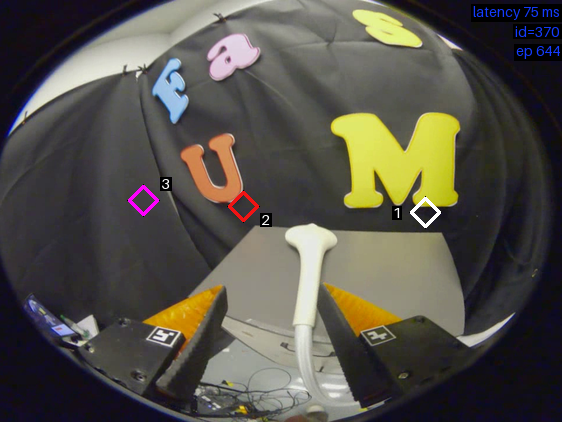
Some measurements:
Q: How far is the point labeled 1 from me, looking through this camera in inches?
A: 16.3
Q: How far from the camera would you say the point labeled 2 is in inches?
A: 26.5
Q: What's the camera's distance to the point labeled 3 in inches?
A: 26.0
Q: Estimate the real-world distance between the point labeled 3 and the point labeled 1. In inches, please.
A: 41.1
